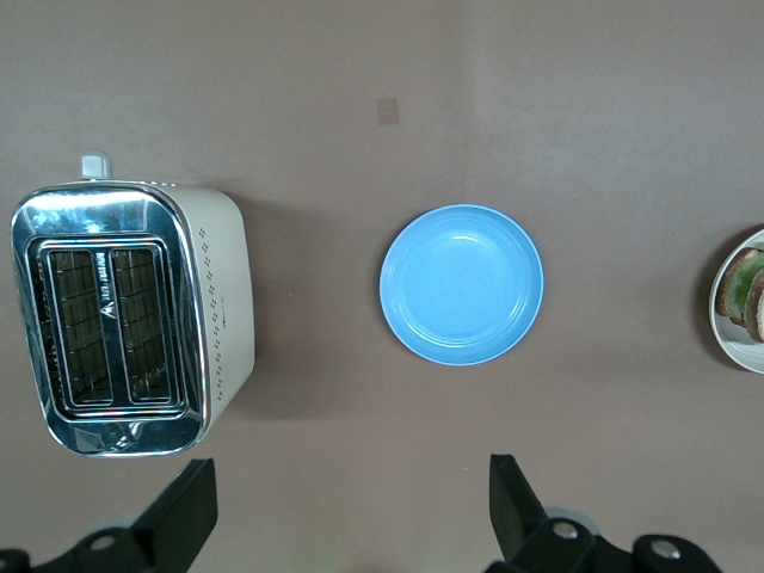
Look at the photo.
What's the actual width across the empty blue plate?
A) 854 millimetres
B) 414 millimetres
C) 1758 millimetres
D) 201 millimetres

D

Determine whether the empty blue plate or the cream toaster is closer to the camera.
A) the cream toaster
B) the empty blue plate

A

